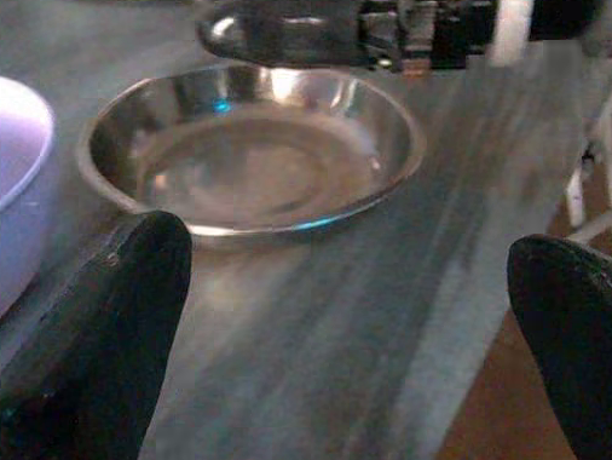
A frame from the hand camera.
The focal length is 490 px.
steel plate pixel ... (253, 155)
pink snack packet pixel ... Not in frame
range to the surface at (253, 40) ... 180 millimetres
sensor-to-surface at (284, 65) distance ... 187 millimetres
